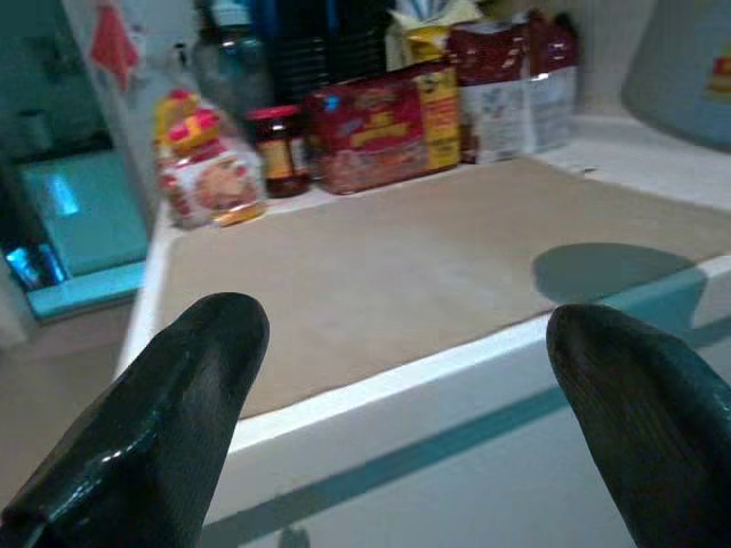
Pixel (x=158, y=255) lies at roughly 461 mm from the camera.
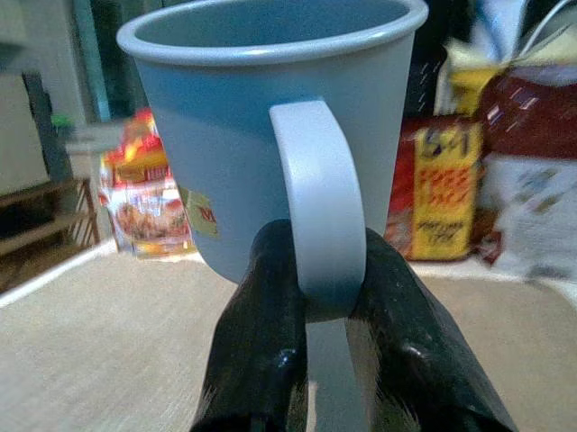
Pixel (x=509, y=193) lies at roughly 291 mm from the camera.
